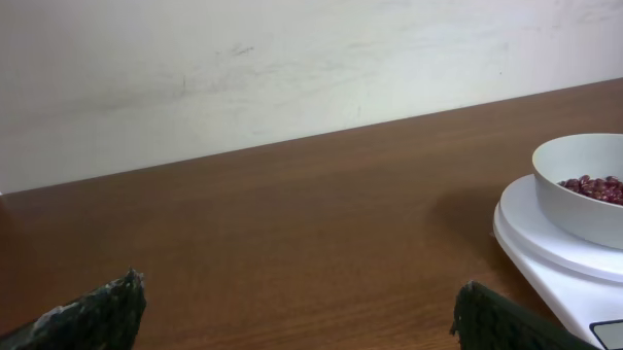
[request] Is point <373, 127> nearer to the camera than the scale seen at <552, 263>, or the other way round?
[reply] the scale seen at <552, 263>
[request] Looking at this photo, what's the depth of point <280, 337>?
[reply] about 10.7 inches
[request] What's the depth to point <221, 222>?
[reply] about 17.0 inches
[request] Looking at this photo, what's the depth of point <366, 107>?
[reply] about 24.3 inches
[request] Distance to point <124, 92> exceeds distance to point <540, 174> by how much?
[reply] about 11.4 inches
